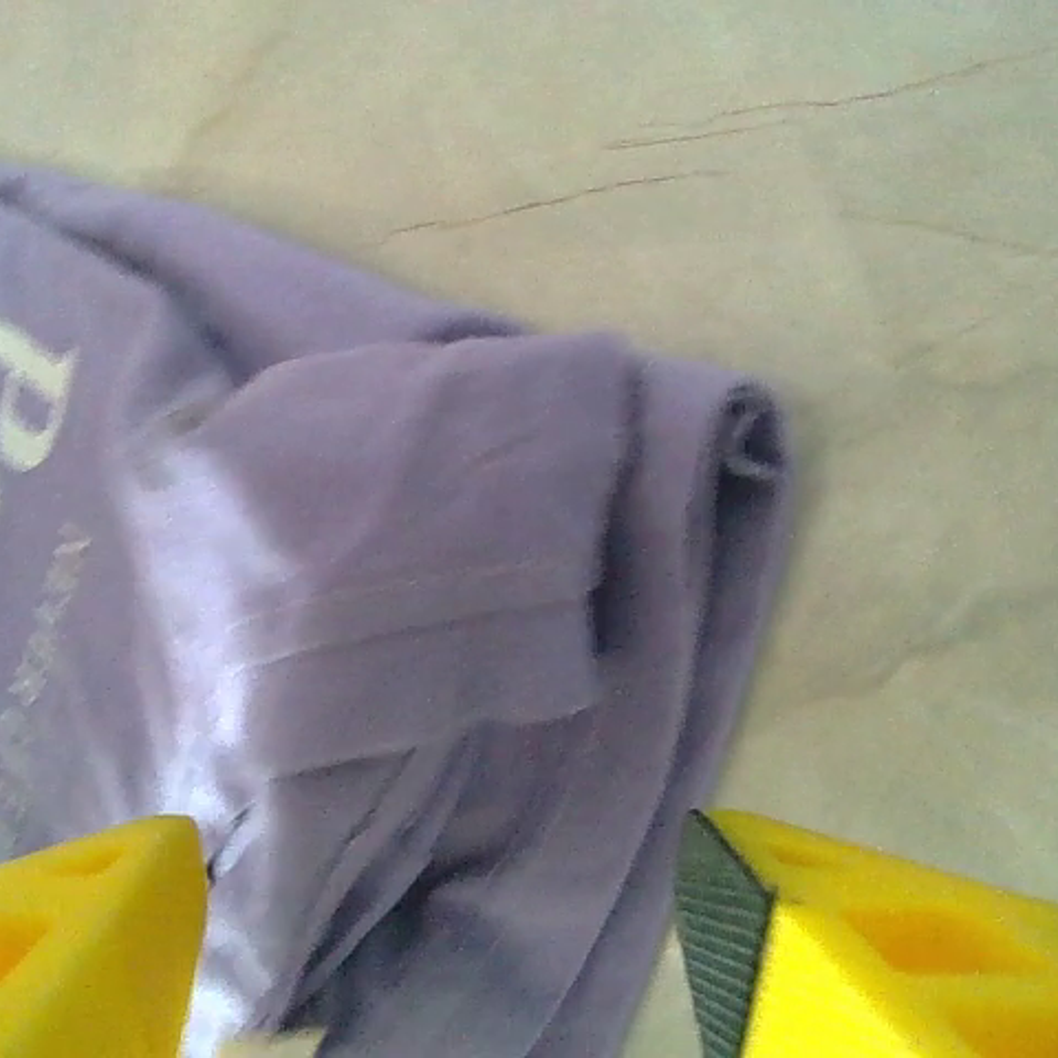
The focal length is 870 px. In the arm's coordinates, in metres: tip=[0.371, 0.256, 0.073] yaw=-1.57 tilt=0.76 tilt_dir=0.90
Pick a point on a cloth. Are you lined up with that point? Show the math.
Cloth: at (307, 556)
Spot straight below the gripper: (620, 760)
Gap right in the picture ≈ -0.025 m
Gap up in the picture ≈ 0.032 m
Picture right, in the arm's axes = (cos(yaw), sin(yaw)) = (cos(-1.57), sin(-1.57)) = (0.001, -1.000)
Picture up, in the arm's axes = (-sin(yaw), cos(yaw)) = (1.000, 0.001)
Move = gap right × picture right + gap up × picture up = -0.025 × (0.001, -1.000) + 0.032 × (1.000, 0.001) = (0.032, 0.025) m
Goal = tip + move = (0.371, 0.256) + (0.032, 0.025) = (0.403, 0.281) m
Distance to move = √(0.032² + 0.025²) = 0.041 m
Lined up (within 0.02 m)? 0.041 ≥ 0.02, so no
